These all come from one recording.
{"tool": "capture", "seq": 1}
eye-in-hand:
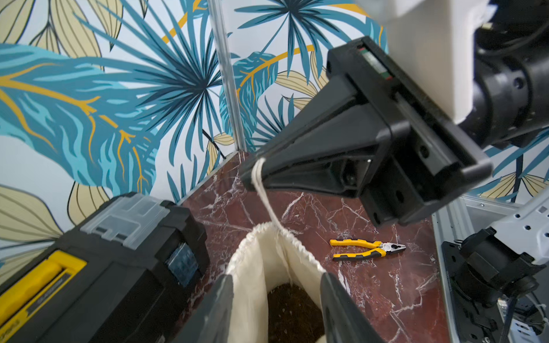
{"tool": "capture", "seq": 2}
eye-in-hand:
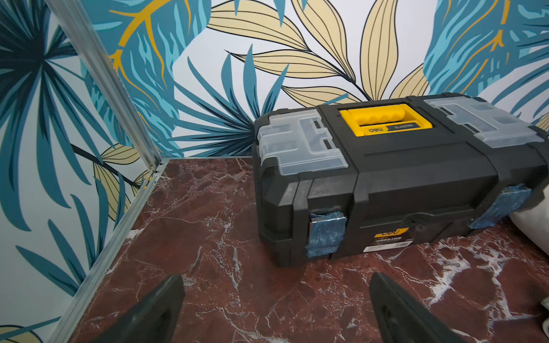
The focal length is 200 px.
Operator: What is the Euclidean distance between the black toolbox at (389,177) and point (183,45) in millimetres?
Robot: 428 mm
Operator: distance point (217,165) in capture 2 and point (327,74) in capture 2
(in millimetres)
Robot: 334 mm
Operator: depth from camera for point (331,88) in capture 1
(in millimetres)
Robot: 109 mm
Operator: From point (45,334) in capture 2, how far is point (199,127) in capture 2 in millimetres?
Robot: 429 mm
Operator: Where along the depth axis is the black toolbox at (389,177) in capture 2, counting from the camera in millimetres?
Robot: 227 mm
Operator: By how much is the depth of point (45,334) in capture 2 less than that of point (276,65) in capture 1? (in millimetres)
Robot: 350 mm
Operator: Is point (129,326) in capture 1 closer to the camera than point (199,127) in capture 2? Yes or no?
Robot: yes
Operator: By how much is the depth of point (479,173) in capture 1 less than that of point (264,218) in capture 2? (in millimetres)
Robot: 170 mm
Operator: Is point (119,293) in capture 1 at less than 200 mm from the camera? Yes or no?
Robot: no
